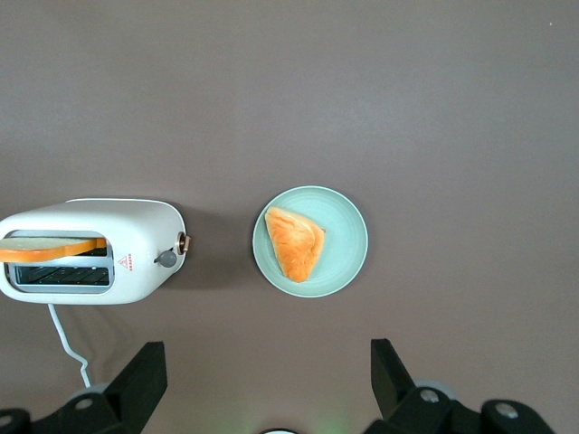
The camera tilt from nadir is 9 degrees.
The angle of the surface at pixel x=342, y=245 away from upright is 86 degrees.
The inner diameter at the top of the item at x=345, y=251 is 17.7 cm.
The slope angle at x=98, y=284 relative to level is 34 degrees.
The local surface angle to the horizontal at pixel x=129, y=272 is 2 degrees.
